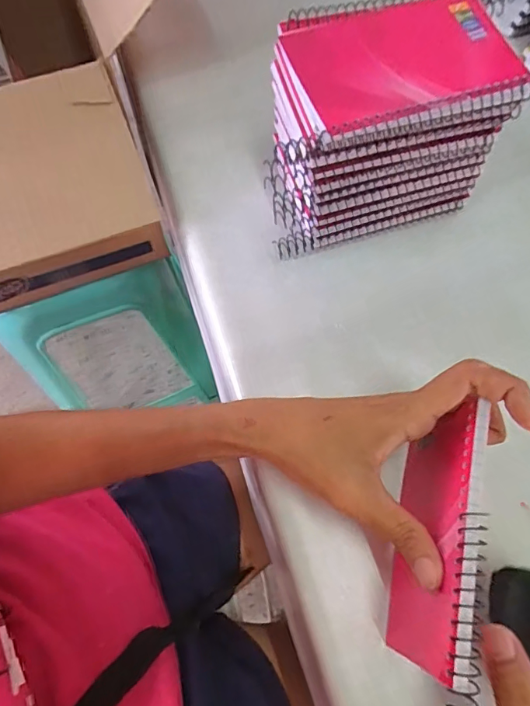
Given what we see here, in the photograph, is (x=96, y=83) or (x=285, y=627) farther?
(x=285, y=627)

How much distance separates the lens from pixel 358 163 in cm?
28.3

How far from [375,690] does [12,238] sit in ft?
1.229

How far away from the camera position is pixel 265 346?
0.334m

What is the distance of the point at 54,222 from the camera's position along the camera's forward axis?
34.1 cm

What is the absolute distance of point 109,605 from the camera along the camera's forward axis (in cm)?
33.8

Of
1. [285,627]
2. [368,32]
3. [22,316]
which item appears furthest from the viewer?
[22,316]

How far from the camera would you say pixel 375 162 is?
0.287 meters

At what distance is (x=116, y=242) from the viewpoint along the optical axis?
21.58 inches

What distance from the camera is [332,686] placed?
267 millimetres

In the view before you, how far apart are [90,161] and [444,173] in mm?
262

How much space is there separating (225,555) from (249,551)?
0.099 feet

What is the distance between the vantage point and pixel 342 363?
33.1cm

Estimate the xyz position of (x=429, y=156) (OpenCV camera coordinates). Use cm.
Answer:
(10.5, -12.6, 29.6)

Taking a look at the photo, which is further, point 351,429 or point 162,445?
point 162,445

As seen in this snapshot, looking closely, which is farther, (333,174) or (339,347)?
(339,347)

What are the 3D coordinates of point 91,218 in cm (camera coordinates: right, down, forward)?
(-13.0, -10.0, 34.5)

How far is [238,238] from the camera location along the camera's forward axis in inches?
13.86

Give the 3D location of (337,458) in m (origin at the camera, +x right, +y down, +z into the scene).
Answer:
(0.038, 0.055, 0.241)

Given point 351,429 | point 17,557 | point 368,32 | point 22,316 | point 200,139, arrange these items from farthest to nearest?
1. point 22,316
2. point 200,139
3. point 17,557
4. point 368,32
5. point 351,429

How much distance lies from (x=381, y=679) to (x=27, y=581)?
0.244 metres

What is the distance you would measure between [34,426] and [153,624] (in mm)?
177

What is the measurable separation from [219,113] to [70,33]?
0.400m
